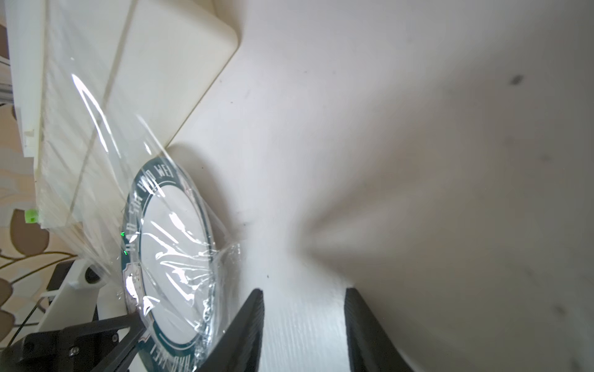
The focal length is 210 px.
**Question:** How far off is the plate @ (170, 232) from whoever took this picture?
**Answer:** About 0.184 m from the camera.

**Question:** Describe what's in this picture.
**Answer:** A tilted wrist-camera view of a pale, mostly bare surface with a few dark spots, with two dark gripper fingertips at the bottom edge and, on the left, a round white item with a dark patterned rim under clear plastic next to a cream-coloured flat object.

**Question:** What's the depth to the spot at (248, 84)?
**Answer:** 0.125 m or so.

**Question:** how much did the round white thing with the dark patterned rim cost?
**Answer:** I can't tell its price from the photo.

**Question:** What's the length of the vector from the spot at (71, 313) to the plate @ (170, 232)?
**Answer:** Just about 0.197 m.

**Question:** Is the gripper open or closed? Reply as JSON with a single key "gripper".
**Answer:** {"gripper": "open"}

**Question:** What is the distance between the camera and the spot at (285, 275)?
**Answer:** It's roughly 0.120 m from the lens.

